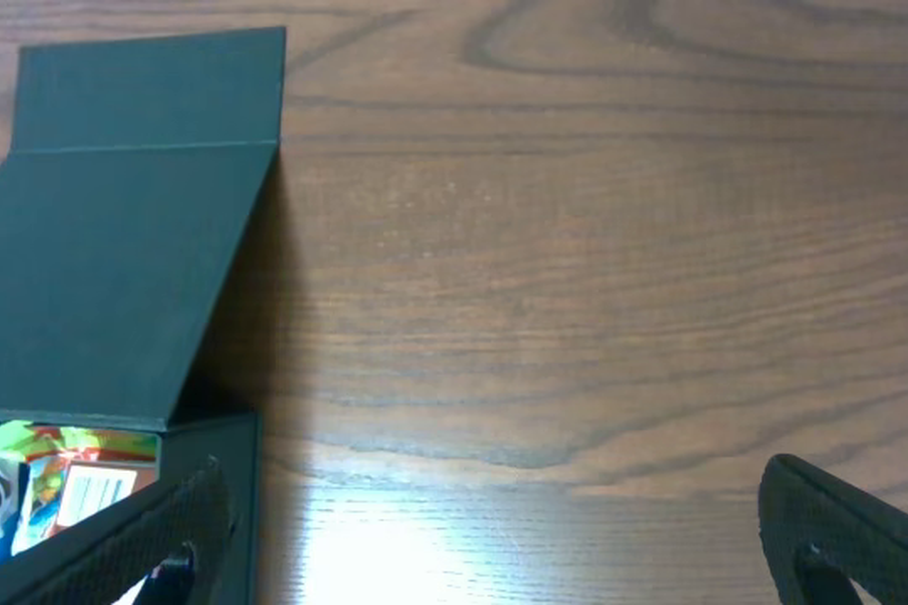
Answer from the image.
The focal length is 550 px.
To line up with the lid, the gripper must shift left.
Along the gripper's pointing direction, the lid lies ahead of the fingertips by 24.0 cm.
